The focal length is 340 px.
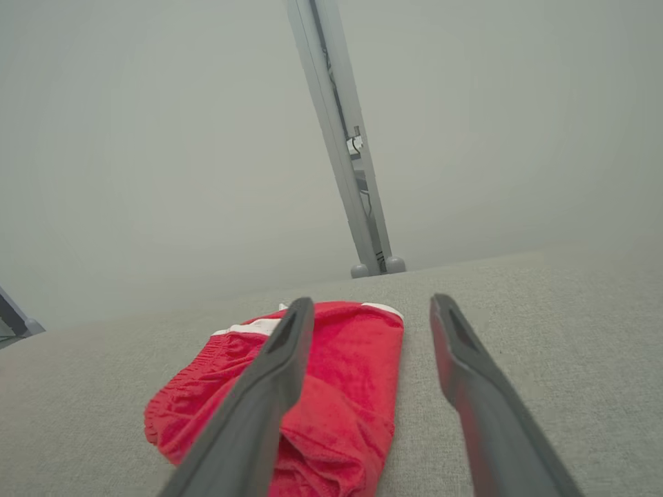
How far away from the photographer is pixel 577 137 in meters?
0.509

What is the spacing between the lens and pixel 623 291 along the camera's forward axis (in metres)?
0.264

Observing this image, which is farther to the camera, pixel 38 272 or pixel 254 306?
pixel 38 272

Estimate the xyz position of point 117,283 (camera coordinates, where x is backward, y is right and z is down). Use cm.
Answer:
(-84.9, -49.9, 8.2)

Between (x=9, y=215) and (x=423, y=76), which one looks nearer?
(x=423, y=76)

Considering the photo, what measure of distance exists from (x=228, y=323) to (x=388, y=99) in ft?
1.356

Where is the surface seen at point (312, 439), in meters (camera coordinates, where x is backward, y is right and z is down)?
(-0.169, -0.009, 0.094)

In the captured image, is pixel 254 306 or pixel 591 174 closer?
pixel 254 306

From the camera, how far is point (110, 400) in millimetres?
325

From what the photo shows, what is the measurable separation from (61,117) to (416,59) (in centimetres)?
64.7

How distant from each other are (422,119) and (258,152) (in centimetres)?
29.3

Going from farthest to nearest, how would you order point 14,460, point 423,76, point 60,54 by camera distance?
point 60,54
point 423,76
point 14,460

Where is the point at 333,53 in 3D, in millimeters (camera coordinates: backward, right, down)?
(-533, 3, -305)

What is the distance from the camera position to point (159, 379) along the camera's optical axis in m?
0.331

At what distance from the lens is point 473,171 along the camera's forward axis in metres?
0.572

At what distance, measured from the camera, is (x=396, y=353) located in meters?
0.251

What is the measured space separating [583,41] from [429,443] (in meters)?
0.572

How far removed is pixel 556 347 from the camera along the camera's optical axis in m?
0.232

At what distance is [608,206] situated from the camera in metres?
0.550

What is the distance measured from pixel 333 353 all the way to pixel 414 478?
0.097m

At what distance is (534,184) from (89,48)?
788 mm

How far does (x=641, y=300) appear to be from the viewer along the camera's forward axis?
249 millimetres

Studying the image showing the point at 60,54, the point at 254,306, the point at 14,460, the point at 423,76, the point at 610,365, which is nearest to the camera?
the point at 610,365
